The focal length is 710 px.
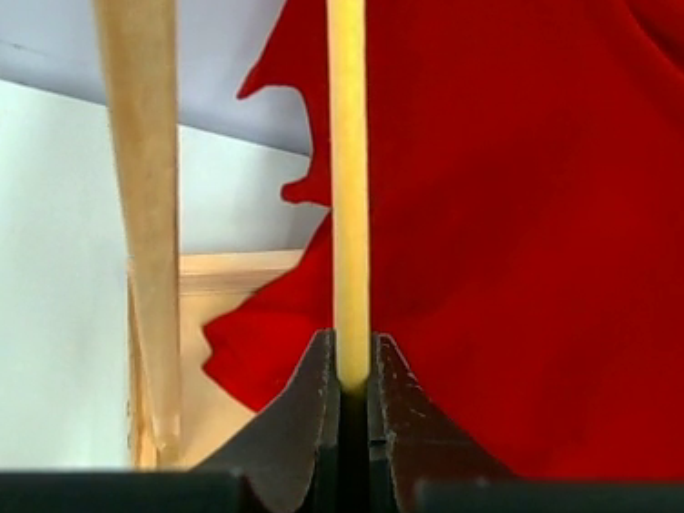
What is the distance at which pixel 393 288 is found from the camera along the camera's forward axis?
0.440 m

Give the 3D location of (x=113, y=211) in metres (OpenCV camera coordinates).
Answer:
(-0.190, -0.037, 0.598)

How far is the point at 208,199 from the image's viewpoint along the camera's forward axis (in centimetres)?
62.0

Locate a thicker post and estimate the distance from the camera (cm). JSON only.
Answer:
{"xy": [133, 90], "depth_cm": 16.9}

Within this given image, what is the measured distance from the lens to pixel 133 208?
0.701 feet

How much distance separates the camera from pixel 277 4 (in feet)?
1.677

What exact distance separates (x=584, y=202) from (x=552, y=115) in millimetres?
38

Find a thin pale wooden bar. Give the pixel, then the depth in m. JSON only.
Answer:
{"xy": [346, 90], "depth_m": 0.109}

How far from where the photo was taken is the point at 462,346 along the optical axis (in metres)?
0.385

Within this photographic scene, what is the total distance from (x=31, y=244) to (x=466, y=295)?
373 mm

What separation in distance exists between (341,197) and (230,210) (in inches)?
20.40

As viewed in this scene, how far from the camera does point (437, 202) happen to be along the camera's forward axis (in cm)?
37.0

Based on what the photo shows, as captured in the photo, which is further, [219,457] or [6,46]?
[6,46]

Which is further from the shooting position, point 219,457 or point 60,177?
point 60,177

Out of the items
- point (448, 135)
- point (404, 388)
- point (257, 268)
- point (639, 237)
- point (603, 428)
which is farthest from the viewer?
point (257, 268)

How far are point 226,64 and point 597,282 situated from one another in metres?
0.393

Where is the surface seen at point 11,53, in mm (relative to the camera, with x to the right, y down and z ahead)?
(-279, -172, 608)

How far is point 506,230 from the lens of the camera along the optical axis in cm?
32.7

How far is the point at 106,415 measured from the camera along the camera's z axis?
528mm
